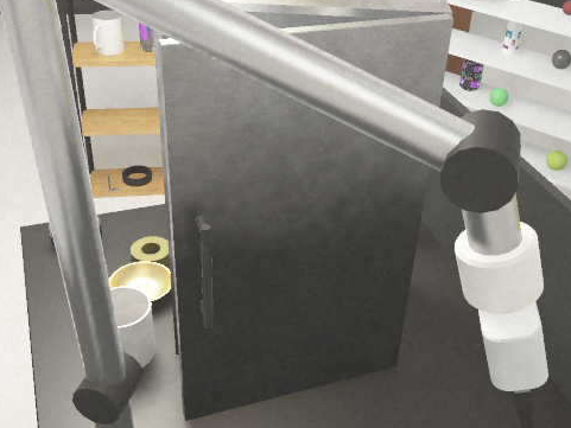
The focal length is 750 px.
camera to the bowl at x=144, y=279 distance pls
Report lengths in m. Round it.
Depth: 1.23 m.
What's the distance from my viewpoint to pixel x=262, y=286 (m)? Round it.
Pixel x=262, y=286 sits about 0.91 m away.
I'm wondering how far the bowl at x=144, y=279 is from pixel x=280, y=389. Report lengths in m. Round it.
I'd say 0.33 m.
Estimate how far from the lens pixel x=134, y=193 is. Report lengths in m. Round it.
Approximately 2.61 m.
If I'm looking through this camera, how far away is pixel x=182, y=358 (m)? Round it.
Its depth is about 0.93 m.
